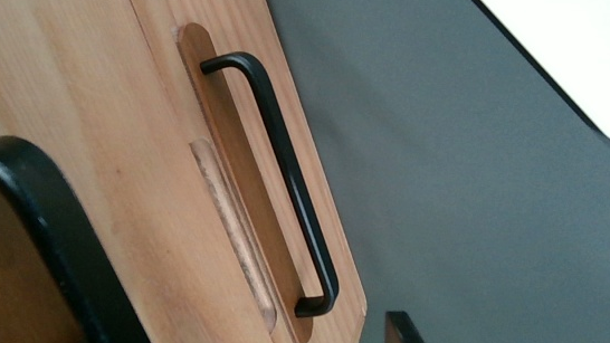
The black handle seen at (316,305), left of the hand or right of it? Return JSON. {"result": "right"}
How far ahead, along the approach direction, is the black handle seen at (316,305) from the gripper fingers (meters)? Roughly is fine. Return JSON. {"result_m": 0.11}
